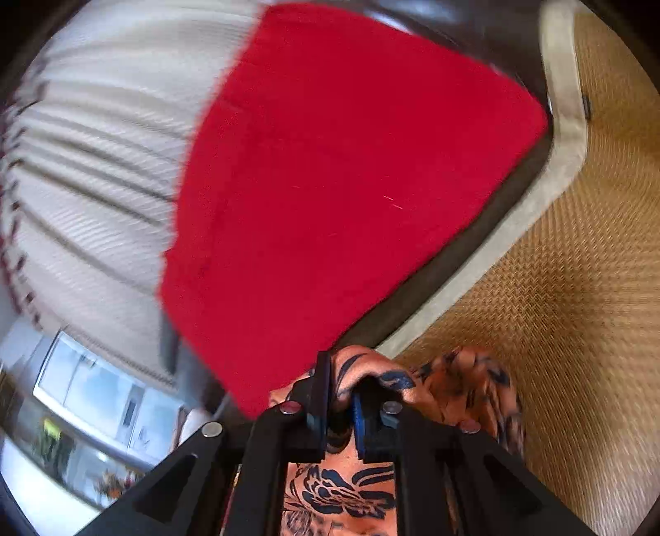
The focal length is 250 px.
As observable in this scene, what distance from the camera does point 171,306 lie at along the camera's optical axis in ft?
2.24

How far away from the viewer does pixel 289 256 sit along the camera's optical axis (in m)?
0.40

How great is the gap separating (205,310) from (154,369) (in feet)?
3.75

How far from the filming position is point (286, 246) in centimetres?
39.9

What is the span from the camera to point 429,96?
24.0cm

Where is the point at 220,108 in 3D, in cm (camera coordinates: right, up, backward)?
(-22.9, 36.3, -38.1)

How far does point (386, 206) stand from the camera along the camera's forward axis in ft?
1.02

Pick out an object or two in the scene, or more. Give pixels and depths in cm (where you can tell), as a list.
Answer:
- red cushion (338, 172): 32.6 cm
- cloth (454, 379)

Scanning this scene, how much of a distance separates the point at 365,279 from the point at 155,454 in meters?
1.58

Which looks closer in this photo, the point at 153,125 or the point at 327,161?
the point at 327,161

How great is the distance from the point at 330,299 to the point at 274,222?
0.15m

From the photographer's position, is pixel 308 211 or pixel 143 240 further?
pixel 143 240

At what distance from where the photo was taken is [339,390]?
89mm

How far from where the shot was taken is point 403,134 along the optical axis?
272mm

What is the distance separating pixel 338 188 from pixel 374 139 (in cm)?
8.5

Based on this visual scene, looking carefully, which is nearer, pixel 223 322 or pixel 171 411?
pixel 223 322

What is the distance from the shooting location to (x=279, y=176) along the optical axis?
1.201ft

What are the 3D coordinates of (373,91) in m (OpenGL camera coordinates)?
(0.055, 0.270, -0.270)
